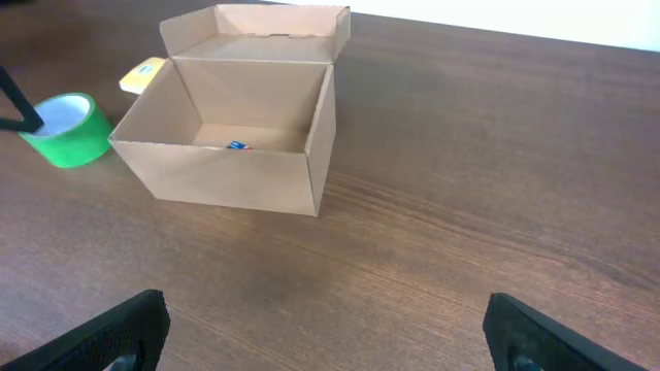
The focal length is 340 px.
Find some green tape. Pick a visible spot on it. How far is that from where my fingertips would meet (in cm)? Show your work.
Where the fingertips would meet: at (326, 307), depth ≈ 9.5 cm
Green tape: at (69, 140), depth ≈ 40.2 cm
Ahead = object depth − fingertip depth = 40.2 − 9.5 = 30.7 cm
Right of the fingertips ≈ -31.2 cm
Down from the fingertips ≈ -8.8 cm
Straight-line distance = √(ahead² + right² + down²) = √(30.7² + (-31.2)² + (-8.8)²) = 44.6 cm
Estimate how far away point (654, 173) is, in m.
0.369
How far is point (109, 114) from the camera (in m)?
0.491
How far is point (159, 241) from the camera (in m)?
0.354
